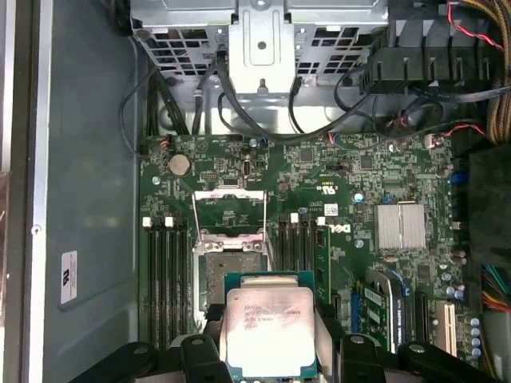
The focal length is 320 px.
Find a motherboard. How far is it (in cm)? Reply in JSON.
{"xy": [352, 211], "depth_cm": 30.4}
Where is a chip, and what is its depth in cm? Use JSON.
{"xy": [306, 153], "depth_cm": 30.8}
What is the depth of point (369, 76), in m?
0.245
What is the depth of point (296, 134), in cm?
30.8
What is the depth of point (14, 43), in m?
0.162
